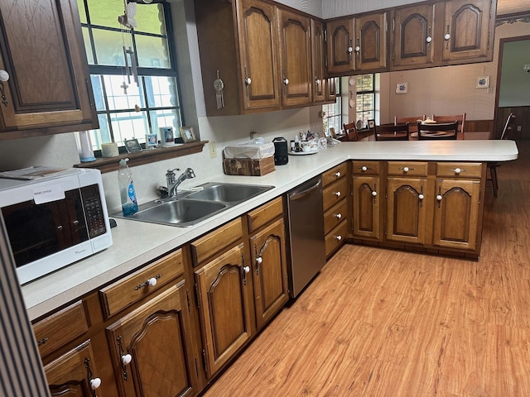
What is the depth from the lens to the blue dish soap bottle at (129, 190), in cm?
191.7
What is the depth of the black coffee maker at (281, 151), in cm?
292.8
